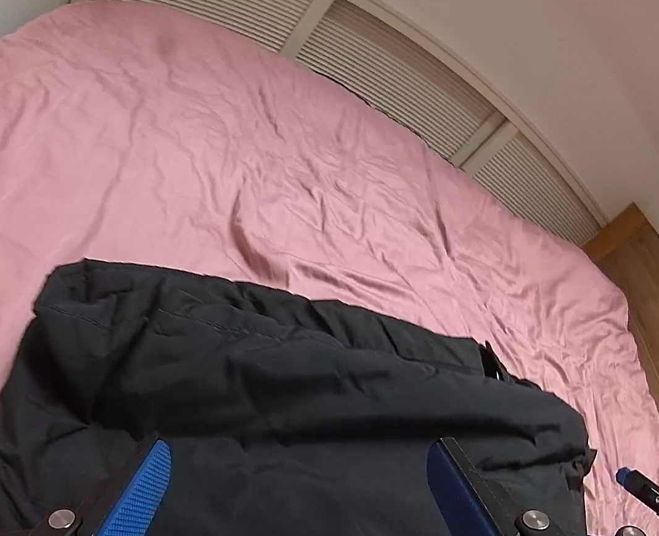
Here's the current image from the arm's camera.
The range from the camera to the surface at (614, 263) is 127.4 centimetres.
Between the pink bed sheet located at (107, 165) and the surface at (413, 216), the one more in the foreground is the pink bed sheet located at (107, 165).
Seen from the camera, the surface at (410, 199) lies at a depth of 72.0 centimetres.
The camera sees the surface at (462, 168) at a depth of 129.5 centimetres.
